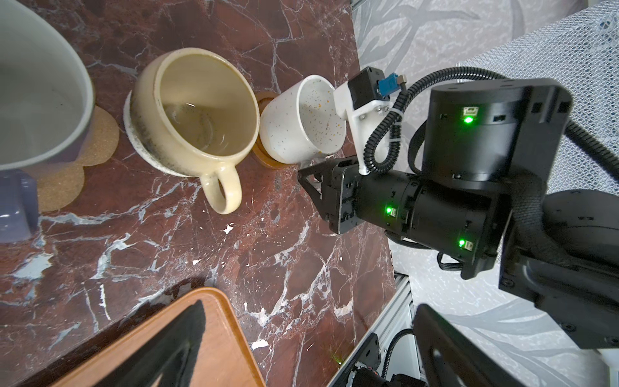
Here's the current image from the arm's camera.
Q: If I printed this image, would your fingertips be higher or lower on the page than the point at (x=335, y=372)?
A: The fingertips are higher in the image.
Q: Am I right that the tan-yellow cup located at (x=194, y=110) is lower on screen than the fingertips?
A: No.
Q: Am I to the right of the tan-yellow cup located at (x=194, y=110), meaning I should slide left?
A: yes
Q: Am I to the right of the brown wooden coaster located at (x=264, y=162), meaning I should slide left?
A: yes
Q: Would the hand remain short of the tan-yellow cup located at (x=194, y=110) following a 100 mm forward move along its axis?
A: yes
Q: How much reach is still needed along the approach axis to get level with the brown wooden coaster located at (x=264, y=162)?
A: I'd say 0.236 m.
